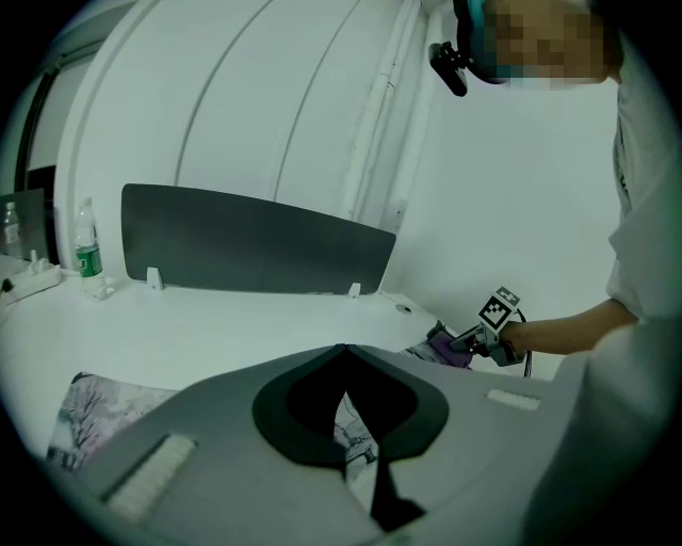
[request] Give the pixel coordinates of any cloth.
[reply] (448, 346)
